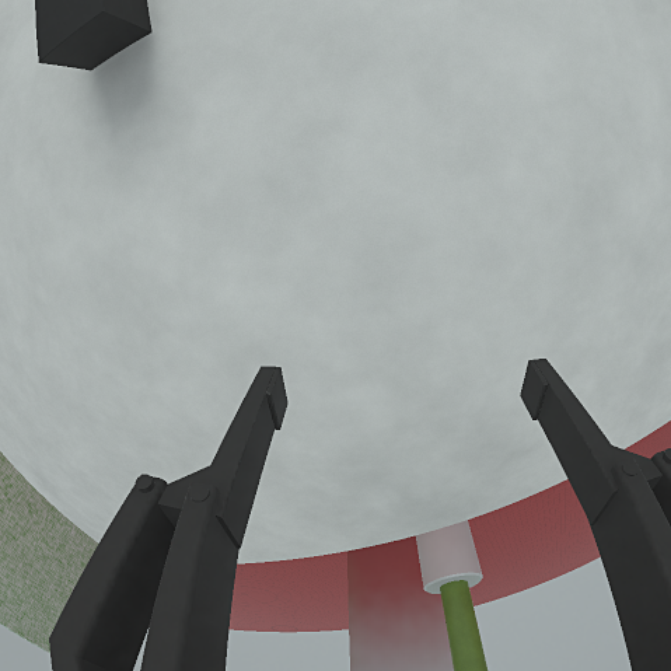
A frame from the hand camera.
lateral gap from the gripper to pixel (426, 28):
right 1.8 centimeters
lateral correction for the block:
left
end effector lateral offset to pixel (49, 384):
left 33.4 centimeters
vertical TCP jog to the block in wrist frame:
up 16.0 centimeters
